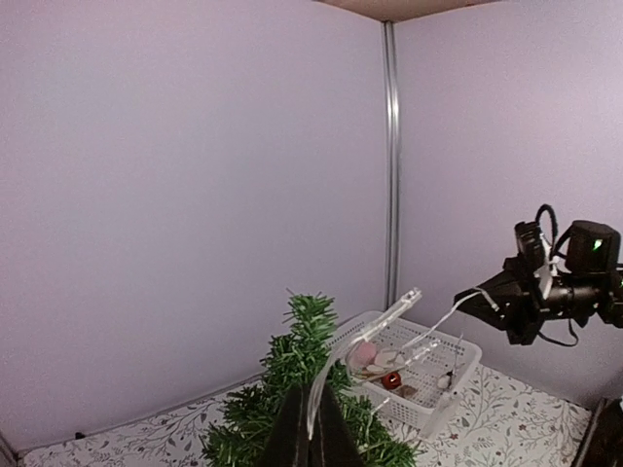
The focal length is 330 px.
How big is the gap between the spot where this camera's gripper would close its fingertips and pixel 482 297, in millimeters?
324

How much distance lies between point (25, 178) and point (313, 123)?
0.64 m

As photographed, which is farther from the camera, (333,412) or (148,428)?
(148,428)

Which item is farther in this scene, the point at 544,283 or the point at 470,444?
the point at 470,444

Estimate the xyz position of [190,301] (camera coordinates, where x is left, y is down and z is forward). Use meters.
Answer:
(0.256, 0.155, 0.676)

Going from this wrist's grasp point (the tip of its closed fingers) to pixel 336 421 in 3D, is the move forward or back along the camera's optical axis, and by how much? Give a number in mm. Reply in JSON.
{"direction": "back", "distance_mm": 23}

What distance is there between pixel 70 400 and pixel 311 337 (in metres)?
0.64

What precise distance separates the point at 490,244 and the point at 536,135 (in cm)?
30.1

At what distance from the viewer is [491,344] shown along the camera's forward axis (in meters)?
0.80

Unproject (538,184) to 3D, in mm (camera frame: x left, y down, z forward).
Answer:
(-530, -103, 634)

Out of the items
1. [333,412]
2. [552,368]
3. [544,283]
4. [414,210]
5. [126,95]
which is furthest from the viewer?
[414,210]

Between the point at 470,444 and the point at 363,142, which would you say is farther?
the point at 363,142

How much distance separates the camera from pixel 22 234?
44.4 cm

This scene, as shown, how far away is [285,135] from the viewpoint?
738mm

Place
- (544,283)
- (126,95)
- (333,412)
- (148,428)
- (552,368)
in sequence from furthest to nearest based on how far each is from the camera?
(552,368) → (148,428) → (126,95) → (544,283) → (333,412)

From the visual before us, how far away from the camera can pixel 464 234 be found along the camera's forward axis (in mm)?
826

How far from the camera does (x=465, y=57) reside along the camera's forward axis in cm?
70.8

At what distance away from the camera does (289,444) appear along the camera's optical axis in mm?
63

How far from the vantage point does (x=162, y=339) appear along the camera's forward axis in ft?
2.13

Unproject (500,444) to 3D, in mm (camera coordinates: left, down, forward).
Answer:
(-393, 439, 501)

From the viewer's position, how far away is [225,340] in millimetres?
746

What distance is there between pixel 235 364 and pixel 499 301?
65.1 cm

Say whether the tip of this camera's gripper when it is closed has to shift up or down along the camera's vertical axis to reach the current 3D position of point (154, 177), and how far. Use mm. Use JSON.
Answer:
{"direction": "up", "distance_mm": 151}

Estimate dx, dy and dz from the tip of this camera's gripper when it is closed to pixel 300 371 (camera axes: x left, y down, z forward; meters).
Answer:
(0.008, 0.071, 0.176)

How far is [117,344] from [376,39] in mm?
1024

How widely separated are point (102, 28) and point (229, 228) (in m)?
0.49

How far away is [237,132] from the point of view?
0.67 metres
